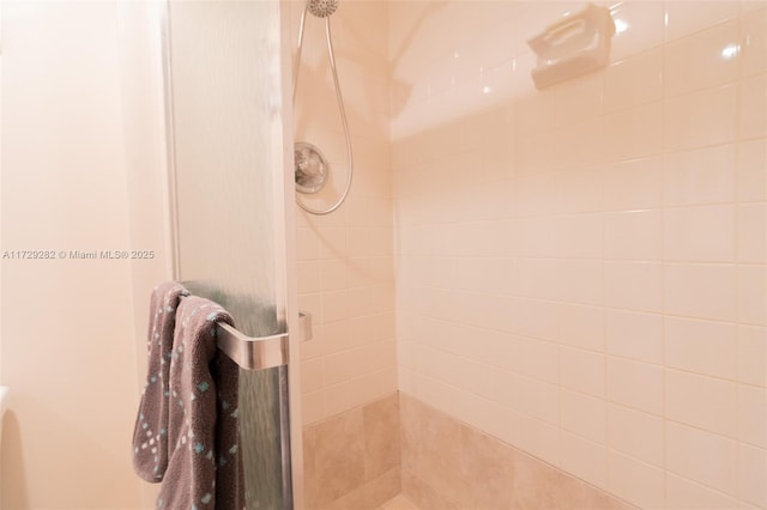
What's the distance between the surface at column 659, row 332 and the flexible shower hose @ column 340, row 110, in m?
around 1.08 m
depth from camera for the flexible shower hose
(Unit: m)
around 1.37 m
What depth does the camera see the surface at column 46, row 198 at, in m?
around 1.18 m
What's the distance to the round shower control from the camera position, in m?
around 1.34 m
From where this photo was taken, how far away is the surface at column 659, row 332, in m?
around 0.92 m
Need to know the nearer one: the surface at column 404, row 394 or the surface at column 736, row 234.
the surface at column 736, row 234
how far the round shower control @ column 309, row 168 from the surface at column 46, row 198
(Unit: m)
around 0.74 m
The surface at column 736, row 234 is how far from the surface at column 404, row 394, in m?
around 1.13 m
